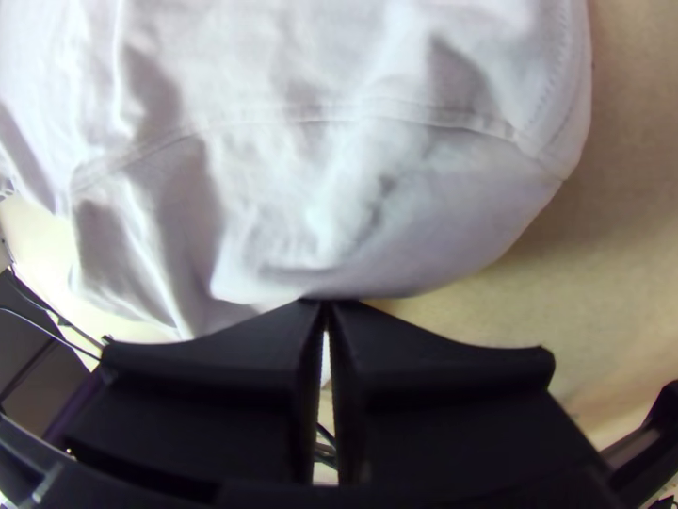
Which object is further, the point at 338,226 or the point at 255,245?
the point at 255,245

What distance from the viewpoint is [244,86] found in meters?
0.083

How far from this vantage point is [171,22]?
74 millimetres

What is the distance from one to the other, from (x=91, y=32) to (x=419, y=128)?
135mm

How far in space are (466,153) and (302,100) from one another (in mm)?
46

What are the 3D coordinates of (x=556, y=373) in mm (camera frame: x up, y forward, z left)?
(-64, 129, -109)

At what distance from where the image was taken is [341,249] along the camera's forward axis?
0.095m

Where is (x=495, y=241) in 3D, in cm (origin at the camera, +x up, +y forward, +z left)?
(0.3, 8.3, -4.4)

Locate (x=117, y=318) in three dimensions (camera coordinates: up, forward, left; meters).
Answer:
(-0.060, 0.222, 0.184)

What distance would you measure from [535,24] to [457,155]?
0.037 meters

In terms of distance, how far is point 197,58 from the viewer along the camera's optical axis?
8.1 centimetres

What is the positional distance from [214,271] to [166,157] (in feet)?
0.165

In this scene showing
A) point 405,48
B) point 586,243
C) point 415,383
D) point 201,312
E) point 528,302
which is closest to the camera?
point 415,383

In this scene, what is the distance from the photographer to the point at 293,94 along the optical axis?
82 millimetres

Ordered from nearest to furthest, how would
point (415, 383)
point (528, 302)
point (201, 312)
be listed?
1. point (415, 383)
2. point (528, 302)
3. point (201, 312)

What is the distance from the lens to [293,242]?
10.7 centimetres

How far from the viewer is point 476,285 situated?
4.30 inches

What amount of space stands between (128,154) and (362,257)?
8.9 centimetres

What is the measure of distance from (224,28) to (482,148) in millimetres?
81

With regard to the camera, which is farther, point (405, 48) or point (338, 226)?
point (338, 226)

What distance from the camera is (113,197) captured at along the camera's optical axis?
101mm

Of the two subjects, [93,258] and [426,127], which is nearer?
[426,127]

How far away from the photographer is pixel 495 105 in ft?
0.201
